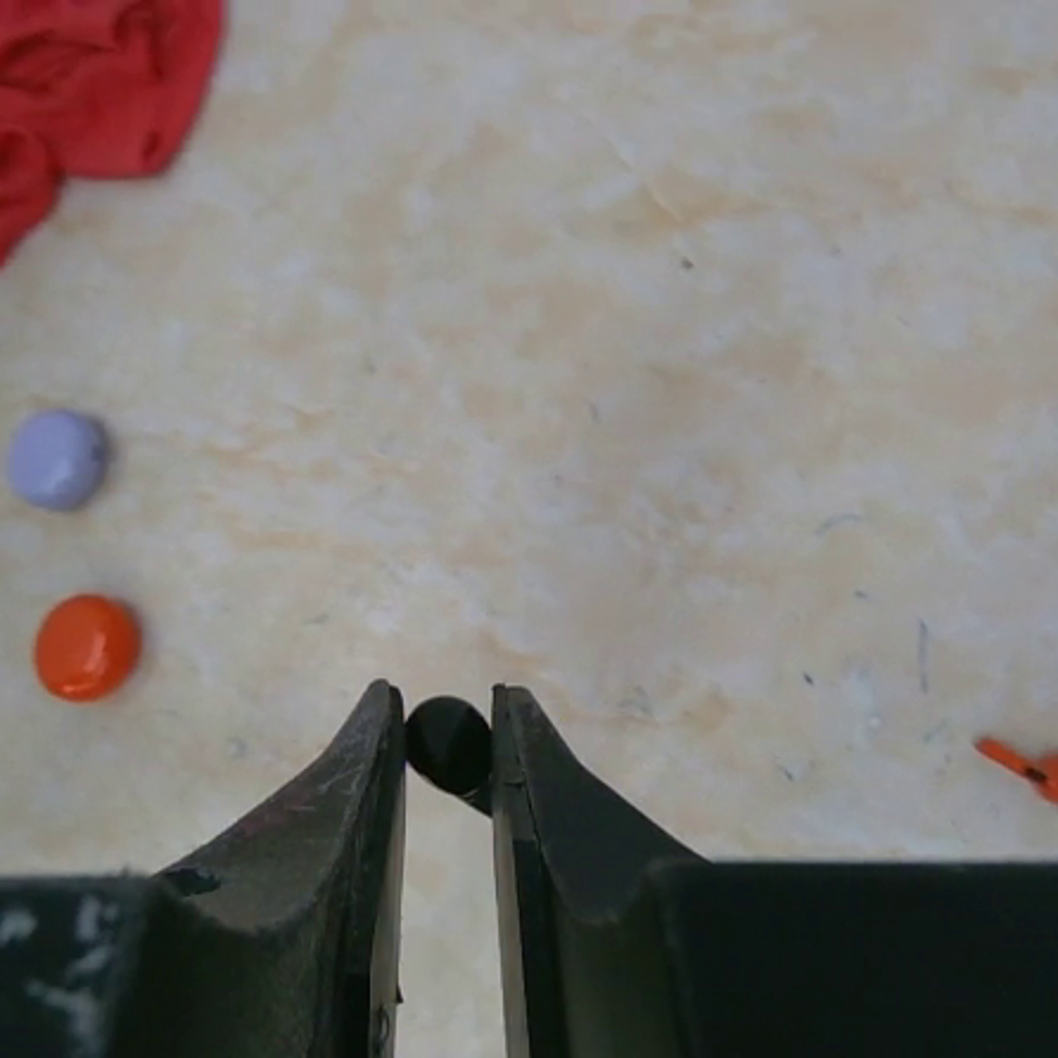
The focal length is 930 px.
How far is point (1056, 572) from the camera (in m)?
0.313
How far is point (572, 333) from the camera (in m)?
0.386
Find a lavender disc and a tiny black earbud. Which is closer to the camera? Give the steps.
Lavender disc: pixel (58, 456), depth ≈ 43.4 cm
Tiny black earbud: pixel (449, 743), depth ≈ 14.0 cm
Compare the depths: 14.0 < 43.4
Closer to the camera: tiny black earbud
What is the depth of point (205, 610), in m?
0.415
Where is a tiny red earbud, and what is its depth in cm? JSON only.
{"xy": [1035, 767], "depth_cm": 29.7}
